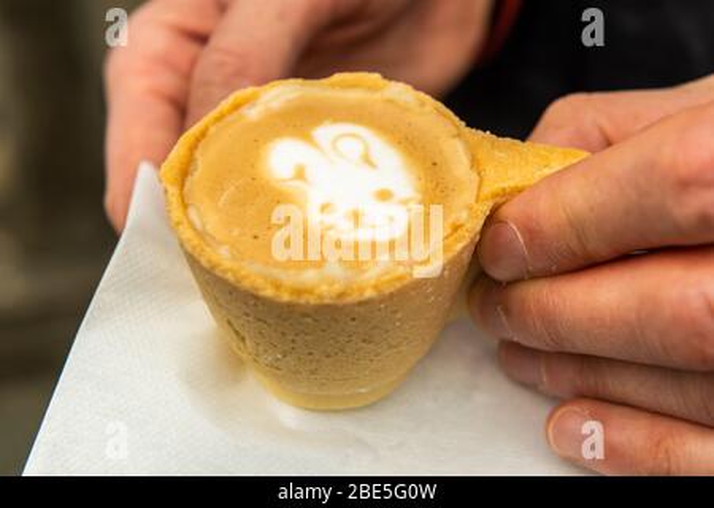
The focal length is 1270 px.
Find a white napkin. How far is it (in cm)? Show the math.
Position in the image: (240, 427)
Edges: (69, 361), (578, 470)
Size in pixels = √((578 - 69)² + (470 - 361)²) = 521 px
Real size ≈ 10.0 cm
Distance from the camera = focal length × real size / size in pixels = 1270 × 10.0 / 521 = 24.4 cm
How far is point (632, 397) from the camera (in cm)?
24.4
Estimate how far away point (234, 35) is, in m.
0.283
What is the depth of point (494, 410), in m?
0.251
